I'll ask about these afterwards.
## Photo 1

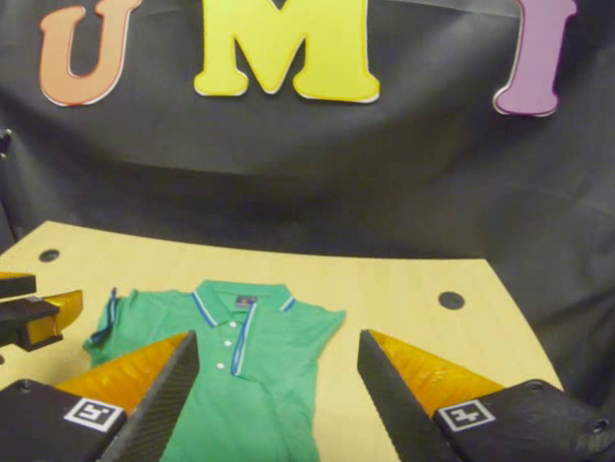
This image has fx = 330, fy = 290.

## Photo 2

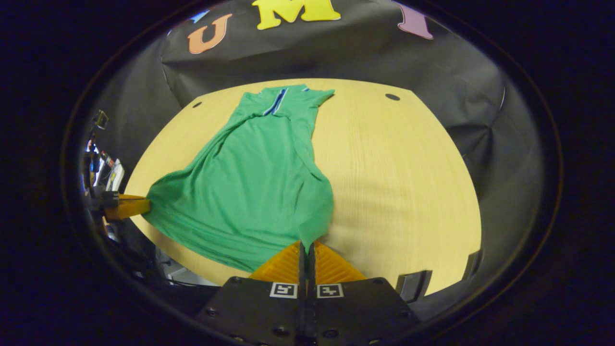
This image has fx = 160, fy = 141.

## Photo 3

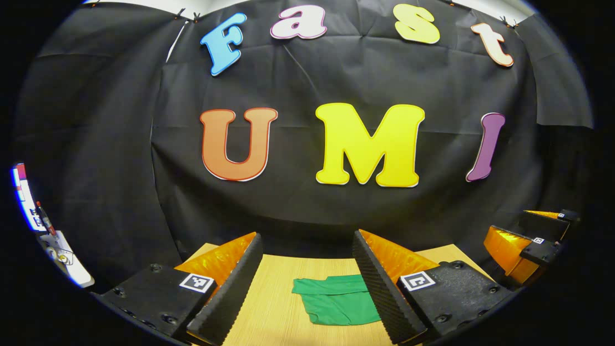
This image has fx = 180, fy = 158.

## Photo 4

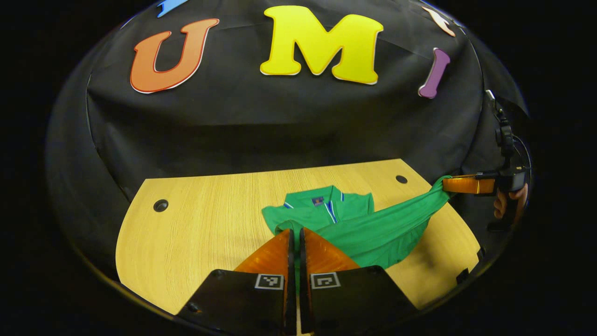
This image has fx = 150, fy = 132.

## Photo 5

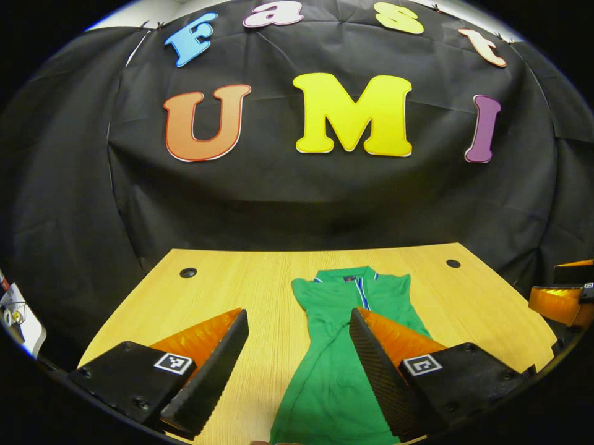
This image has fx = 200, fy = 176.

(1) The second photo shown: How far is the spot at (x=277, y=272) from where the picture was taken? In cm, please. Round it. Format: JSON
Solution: {"answer_cm": 9}
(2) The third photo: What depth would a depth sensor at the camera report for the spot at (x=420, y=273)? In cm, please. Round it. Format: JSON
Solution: {"answer_cm": 6}
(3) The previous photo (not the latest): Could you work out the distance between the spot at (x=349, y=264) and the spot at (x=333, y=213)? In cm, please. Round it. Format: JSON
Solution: {"answer_cm": 23}
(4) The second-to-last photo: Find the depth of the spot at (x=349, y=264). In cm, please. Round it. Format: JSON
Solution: {"answer_cm": 8}
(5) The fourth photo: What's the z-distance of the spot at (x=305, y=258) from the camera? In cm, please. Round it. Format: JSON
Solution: {"answer_cm": 9}
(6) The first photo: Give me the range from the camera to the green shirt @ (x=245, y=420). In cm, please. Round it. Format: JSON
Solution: {"answer_cm": 34}
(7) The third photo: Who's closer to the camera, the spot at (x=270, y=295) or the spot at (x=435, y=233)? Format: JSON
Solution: {"answer": "spot at (x=270, y=295)"}
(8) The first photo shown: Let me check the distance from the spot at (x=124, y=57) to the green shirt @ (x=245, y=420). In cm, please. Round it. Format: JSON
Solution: {"answer_cm": 74}
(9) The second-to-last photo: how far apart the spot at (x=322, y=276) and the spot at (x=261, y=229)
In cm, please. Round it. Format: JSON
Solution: {"answer_cm": 24}
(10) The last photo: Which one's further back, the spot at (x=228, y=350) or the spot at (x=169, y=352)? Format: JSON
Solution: {"answer": "spot at (x=228, y=350)"}
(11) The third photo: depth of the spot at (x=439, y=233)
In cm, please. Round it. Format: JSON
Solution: {"answer_cm": 54}
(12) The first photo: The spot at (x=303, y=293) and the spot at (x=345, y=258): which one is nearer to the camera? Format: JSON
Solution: {"answer": "spot at (x=303, y=293)"}
